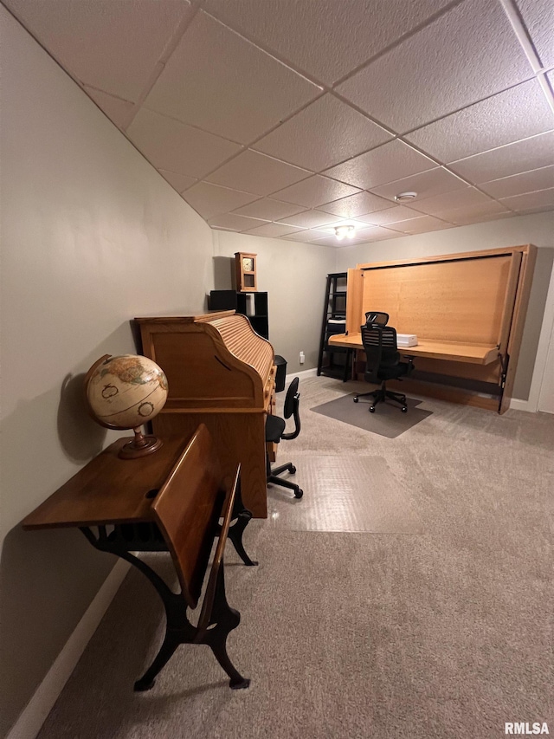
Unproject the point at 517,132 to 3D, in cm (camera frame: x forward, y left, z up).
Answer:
(156, -136, 134)

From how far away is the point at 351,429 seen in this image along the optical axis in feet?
10.2

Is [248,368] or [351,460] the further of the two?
[351,460]

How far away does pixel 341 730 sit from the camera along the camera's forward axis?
0.93 metres

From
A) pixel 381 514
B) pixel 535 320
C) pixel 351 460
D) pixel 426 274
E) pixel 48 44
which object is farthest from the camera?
pixel 426 274

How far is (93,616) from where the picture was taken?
1225 mm

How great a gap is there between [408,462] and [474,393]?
207 centimetres

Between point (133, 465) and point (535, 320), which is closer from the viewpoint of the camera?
point (133, 465)

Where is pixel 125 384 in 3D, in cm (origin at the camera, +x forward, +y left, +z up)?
(109, 59, -6)

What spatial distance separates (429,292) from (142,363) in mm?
4035

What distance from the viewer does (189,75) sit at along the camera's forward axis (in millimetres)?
1140

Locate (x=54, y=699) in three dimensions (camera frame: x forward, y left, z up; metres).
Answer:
(0.99, 0.80, -1.18)

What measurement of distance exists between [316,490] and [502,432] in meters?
2.30

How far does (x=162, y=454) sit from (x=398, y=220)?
3610 mm

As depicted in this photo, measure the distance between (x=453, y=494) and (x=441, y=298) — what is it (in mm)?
2786

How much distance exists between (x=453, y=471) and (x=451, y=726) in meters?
1.69

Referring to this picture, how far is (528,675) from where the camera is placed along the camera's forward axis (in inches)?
41.8

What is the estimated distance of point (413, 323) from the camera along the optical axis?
13.7 feet

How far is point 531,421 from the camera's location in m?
3.21

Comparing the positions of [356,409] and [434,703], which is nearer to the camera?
[434,703]

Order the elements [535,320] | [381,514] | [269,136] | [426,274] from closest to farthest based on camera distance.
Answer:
[269,136] → [381,514] → [535,320] → [426,274]

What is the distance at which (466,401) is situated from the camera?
12.4 ft

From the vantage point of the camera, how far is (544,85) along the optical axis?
4.00 ft
